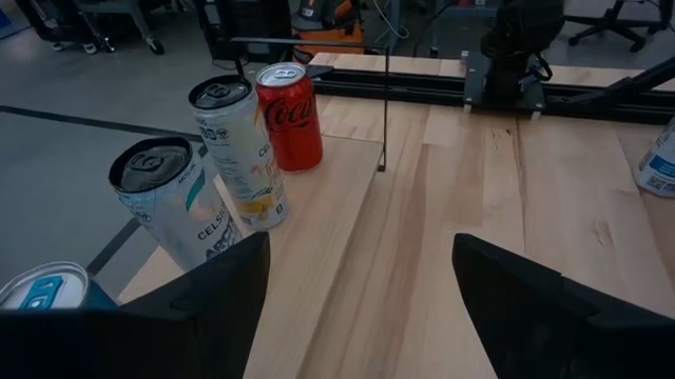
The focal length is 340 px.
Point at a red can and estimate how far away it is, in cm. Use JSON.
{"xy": [285, 87], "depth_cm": 35.4}
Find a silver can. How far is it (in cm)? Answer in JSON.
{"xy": [55, 285], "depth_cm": 18.7}
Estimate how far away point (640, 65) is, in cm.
236.7
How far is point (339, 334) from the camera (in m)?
0.333
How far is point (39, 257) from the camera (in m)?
1.569
